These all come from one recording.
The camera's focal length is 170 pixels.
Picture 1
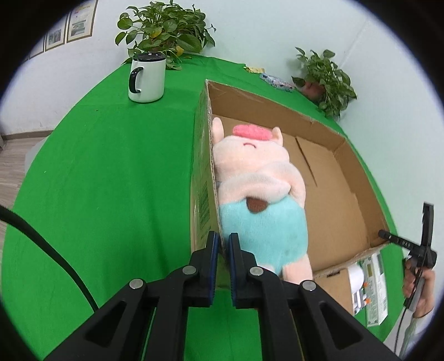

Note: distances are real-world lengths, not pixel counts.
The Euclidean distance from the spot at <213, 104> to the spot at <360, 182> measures 43 centimeters.
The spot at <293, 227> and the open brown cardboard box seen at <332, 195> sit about 29 centimeters from each other.
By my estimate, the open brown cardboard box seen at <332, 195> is 34 centimeters from the camera.
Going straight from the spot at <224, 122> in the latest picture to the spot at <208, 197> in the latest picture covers 25 centimeters.
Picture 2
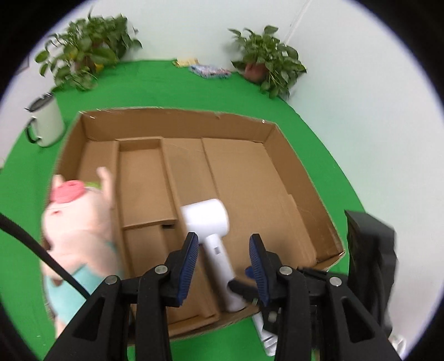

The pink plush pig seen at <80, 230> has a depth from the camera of 10 centimeters.
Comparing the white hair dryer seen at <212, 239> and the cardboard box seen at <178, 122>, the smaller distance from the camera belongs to the white hair dryer.
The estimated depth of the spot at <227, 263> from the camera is 20 centimeters.
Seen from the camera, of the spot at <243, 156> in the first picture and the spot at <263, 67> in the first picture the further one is the spot at <263, 67> in the first picture.
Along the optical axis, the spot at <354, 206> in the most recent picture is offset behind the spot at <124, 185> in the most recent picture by 28 centimeters.
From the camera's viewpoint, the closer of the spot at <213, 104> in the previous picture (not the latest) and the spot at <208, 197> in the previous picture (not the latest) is the spot at <208, 197> in the previous picture (not the latest).
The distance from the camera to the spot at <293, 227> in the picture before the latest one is 13 centimeters.
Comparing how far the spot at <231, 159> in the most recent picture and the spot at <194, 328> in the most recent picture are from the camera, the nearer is the spot at <194, 328> in the most recent picture.
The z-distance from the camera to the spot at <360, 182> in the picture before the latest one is 36 centimeters.
